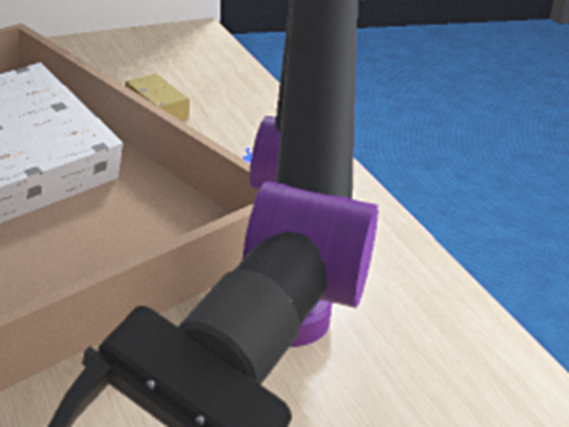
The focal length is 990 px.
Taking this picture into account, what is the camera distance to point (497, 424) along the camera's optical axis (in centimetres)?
94.6

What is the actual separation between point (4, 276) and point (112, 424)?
0.25 m

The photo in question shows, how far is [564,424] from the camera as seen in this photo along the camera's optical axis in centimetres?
95.5

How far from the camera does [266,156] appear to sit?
0.91 metres

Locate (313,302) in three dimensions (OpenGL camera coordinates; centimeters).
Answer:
(1.8, -5.6, -64.2)

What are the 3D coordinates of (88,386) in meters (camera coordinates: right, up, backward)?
(-0.110, -0.097, -0.553)

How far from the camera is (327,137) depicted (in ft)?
2.31

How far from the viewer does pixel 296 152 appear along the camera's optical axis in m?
0.70

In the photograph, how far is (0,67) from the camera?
56.93 inches

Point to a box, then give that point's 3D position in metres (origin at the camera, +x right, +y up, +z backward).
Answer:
[162,95], at (-0.171, 0.165, -1.372)

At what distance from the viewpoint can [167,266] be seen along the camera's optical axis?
1.01 meters

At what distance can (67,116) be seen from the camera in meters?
1.22
